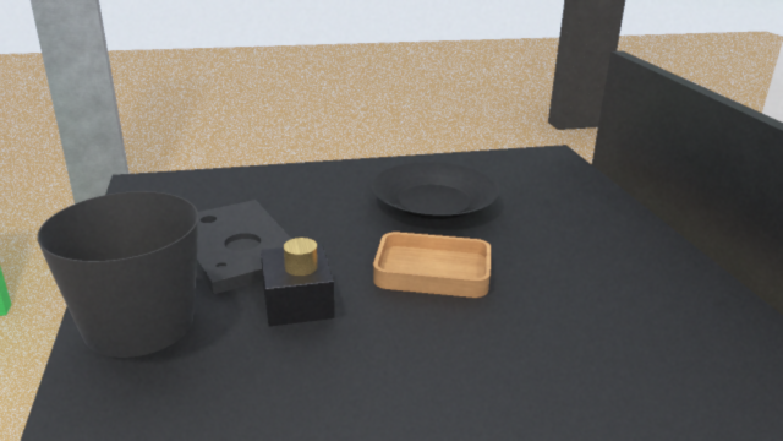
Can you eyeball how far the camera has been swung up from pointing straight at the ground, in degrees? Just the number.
63
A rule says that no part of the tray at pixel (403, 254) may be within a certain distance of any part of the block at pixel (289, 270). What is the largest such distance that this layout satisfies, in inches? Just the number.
2
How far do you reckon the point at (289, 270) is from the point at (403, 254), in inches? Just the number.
6
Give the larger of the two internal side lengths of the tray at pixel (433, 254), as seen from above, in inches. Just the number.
4
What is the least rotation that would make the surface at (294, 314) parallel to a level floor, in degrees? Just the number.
90
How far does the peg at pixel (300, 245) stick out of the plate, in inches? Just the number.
1
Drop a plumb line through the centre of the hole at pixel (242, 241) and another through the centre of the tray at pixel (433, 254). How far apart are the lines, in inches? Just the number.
8
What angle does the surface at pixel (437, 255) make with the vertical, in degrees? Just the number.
88
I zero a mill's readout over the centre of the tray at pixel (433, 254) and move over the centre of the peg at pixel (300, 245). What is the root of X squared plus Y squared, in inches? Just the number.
6
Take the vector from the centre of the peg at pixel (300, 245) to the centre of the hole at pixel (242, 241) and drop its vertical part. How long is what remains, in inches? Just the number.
5
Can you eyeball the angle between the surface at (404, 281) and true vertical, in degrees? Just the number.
1
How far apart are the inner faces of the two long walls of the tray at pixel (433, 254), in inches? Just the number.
3
